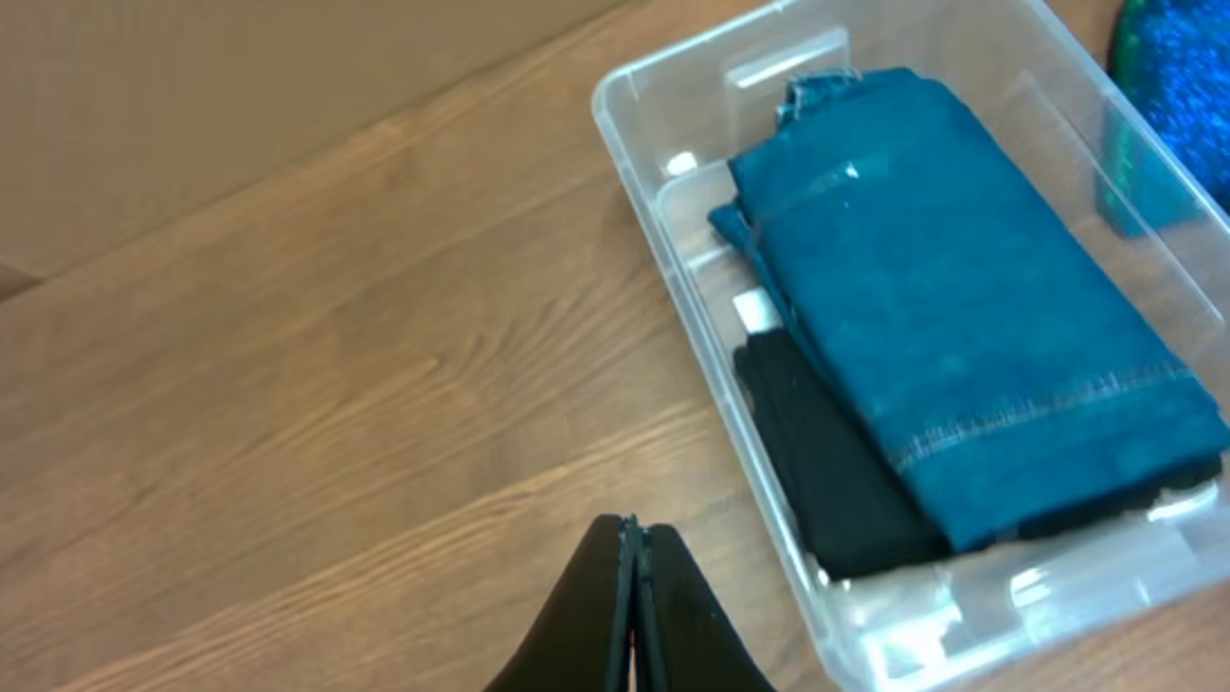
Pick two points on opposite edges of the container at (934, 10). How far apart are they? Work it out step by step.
Physical size ≈ 27.4 cm
Edges: (718, 408), (1212, 203)
Size in pixels = √((1212 − 718)² + (408 − 203)²) = 535 px
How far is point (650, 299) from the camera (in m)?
0.558
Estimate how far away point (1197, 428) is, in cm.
37.4
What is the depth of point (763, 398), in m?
0.464
